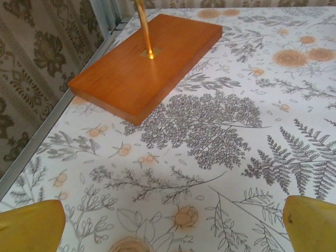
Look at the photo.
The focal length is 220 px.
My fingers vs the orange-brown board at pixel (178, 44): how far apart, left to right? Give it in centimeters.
right 1.1 cm

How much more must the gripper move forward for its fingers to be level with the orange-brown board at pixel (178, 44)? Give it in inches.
10.7 in

